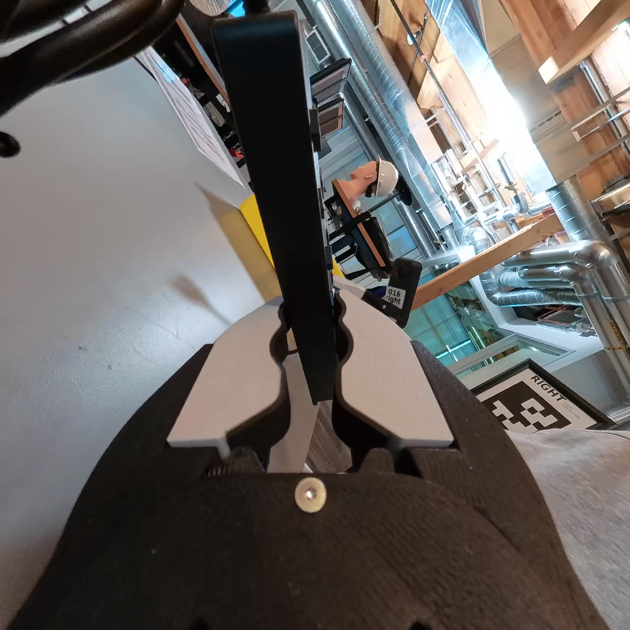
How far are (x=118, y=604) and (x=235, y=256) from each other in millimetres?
346

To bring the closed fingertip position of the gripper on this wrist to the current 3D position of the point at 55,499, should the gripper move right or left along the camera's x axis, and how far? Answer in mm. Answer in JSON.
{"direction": "left", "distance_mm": 82}

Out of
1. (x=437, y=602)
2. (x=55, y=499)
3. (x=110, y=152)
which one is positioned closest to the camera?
(x=437, y=602)

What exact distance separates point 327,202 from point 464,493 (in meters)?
2.112

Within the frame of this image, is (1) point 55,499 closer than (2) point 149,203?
Yes

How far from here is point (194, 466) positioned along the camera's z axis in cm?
5.8

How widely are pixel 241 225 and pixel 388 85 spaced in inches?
213.77

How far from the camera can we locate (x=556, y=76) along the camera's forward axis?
7.295 ft

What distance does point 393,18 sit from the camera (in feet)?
13.033

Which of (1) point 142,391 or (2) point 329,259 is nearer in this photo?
(2) point 329,259

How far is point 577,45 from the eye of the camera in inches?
76.44

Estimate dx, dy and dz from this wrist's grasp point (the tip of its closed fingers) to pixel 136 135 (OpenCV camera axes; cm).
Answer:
(-18.3, -17.6, 12.8)

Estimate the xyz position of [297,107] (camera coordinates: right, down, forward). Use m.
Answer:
(-0.005, -0.054, 0.068)

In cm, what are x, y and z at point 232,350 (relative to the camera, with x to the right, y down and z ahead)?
(-2.8, 1.2, 9.1)

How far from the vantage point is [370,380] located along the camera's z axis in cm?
7.9

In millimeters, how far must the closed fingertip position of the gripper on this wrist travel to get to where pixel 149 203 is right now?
186

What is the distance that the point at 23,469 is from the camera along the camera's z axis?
0.269ft

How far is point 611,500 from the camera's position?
23.2 centimetres

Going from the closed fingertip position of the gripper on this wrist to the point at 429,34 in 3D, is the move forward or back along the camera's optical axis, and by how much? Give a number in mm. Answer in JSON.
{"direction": "forward", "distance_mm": 3385}

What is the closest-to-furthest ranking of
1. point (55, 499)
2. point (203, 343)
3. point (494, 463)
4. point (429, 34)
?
point (494, 463) → point (55, 499) → point (203, 343) → point (429, 34)

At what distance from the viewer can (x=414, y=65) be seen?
423.3 centimetres

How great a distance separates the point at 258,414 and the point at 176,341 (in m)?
0.127

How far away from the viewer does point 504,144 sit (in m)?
2.354

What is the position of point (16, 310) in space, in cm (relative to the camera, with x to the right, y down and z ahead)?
(-11.5, -0.2, 10.2)

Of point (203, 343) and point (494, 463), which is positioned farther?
point (203, 343)

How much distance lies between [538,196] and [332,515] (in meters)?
3.326

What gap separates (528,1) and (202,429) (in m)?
4.210
